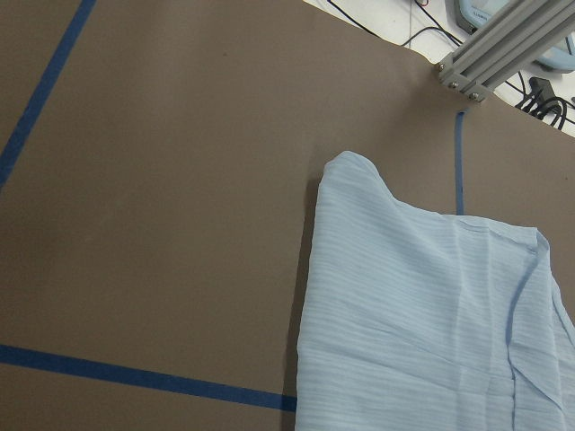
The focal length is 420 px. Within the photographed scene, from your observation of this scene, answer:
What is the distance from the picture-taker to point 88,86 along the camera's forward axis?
12.67 inches

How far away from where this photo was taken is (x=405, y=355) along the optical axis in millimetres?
348

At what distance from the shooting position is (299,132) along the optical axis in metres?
0.39

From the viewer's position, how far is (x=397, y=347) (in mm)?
347

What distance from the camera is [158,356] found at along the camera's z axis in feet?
0.91

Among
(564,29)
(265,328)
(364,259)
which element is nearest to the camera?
(265,328)

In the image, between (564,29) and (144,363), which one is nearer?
(144,363)

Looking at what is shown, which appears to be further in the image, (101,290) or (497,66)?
(497,66)

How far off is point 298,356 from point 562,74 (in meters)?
0.86

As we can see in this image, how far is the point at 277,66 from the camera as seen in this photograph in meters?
0.41

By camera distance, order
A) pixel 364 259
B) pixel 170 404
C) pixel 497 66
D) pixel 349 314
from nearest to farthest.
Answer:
pixel 170 404
pixel 349 314
pixel 364 259
pixel 497 66

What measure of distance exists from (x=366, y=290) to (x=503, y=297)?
16.8 centimetres

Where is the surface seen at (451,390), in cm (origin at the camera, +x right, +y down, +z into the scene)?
(13.9, 14.7, 35.5)

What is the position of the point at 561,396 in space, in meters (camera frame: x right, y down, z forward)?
(0.269, 0.175, 0.407)

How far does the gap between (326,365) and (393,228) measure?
13.9 cm

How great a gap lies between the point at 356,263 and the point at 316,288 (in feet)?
0.15

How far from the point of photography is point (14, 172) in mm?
280

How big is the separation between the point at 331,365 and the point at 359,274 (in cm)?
8.0

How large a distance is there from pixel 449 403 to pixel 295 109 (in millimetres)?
293

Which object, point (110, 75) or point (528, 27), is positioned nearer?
point (110, 75)

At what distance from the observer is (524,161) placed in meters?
0.52

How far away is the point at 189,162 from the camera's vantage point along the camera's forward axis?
33.4cm

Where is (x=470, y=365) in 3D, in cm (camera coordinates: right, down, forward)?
(16.3, 13.2, 37.3)
